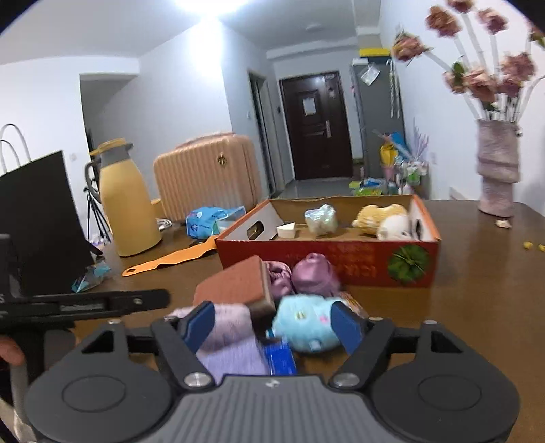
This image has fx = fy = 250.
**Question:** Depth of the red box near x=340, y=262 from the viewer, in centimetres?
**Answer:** 32.7

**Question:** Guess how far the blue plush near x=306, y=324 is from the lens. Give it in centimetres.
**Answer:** 23.6

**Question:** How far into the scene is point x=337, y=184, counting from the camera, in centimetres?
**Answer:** 415.2

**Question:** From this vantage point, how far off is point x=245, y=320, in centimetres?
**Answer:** 23.7

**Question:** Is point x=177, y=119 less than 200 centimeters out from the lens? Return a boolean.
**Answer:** False

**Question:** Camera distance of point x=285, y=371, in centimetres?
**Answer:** 19.7

